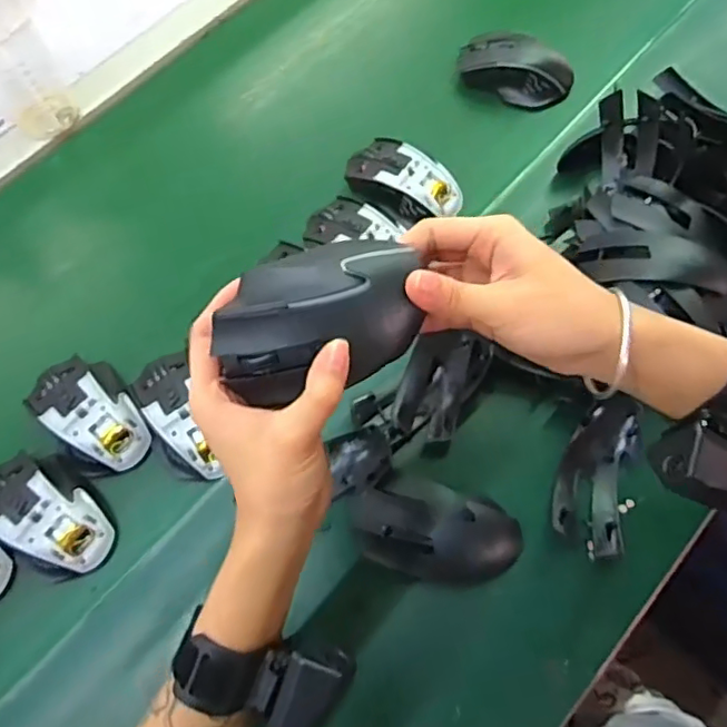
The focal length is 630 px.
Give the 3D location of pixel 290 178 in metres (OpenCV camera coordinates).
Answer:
(-0.082, -0.207, 0.710)

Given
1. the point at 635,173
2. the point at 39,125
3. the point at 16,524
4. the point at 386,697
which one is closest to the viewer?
the point at 386,697

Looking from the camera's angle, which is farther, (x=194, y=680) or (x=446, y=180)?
(x=446, y=180)

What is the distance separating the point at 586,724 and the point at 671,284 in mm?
364

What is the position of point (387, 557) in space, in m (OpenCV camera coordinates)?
(0.018, 0.142, 0.463)

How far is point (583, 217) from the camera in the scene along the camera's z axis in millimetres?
570

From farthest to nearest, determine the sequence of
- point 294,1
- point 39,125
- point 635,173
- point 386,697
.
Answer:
1. point 294,1
2. point 39,125
3. point 635,173
4. point 386,697

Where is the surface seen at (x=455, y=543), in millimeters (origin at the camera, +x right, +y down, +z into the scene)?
(65, 128, 447)

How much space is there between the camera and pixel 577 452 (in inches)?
19.44

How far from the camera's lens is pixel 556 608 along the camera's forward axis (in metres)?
0.449

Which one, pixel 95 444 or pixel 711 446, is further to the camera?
pixel 95 444

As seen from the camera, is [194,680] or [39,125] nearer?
[194,680]

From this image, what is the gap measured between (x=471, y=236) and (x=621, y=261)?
0.737 ft

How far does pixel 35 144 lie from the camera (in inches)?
26.15

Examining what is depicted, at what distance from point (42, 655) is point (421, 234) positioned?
0.425 meters

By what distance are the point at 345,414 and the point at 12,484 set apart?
265 mm

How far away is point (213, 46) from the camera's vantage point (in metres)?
0.720

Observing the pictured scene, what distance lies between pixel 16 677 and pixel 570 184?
62.8cm

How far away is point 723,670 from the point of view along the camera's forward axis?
100.8cm

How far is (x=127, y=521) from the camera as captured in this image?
514 millimetres

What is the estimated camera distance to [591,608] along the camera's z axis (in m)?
0.445

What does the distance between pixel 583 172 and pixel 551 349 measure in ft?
1.168

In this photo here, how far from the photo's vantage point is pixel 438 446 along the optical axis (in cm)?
50.6
